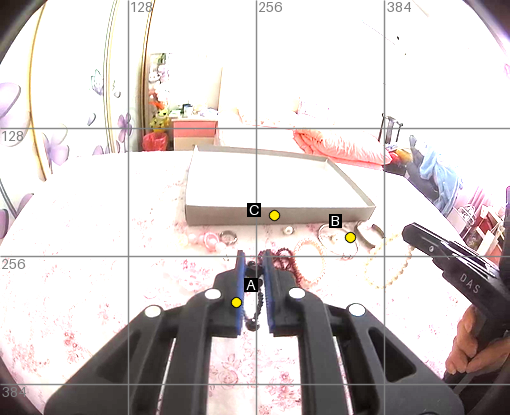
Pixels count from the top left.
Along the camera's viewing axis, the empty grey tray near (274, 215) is 27 centimeters out.
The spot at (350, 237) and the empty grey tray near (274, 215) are 14 centimeters apart.
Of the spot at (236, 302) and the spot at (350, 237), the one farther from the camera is the spot at (350, 237).
